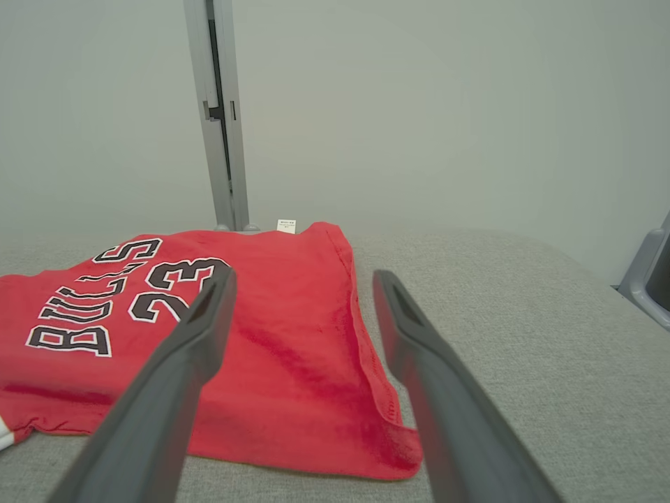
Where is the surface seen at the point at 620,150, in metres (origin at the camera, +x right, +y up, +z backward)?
(0.593, 0.210, -0.772)

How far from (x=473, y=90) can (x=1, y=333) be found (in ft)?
2.565

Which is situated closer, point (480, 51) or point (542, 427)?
point (542, 427)

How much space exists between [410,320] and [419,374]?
16 millimetres

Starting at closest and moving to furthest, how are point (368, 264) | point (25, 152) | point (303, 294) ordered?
1. point (303, 294)
2. point (368, 264)
3. point (25, 152)

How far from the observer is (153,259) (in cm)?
33.8

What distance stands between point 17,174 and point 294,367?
0.828m

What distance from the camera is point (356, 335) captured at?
0.845 ft

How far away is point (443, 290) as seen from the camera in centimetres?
36.4

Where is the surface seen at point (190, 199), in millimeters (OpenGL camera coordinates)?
(-320, 116, -731)

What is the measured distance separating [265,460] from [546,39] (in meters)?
0.800

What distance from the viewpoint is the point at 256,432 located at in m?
0.206

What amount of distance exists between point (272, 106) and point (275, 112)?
1.3cm

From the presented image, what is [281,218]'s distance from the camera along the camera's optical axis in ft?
2.532

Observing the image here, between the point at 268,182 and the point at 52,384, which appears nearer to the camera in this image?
the point at 52,384

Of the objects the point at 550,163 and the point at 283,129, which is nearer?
the point at 283,129

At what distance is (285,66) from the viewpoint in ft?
2.057

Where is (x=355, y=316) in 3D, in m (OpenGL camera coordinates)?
(0.016, -0.052, -0.280)

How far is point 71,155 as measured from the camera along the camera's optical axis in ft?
2.159

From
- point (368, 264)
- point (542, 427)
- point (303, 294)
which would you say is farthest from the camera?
point (368, 264)

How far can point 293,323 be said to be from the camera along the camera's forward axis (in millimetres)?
277

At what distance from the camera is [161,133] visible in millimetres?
659

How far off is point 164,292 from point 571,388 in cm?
33.5
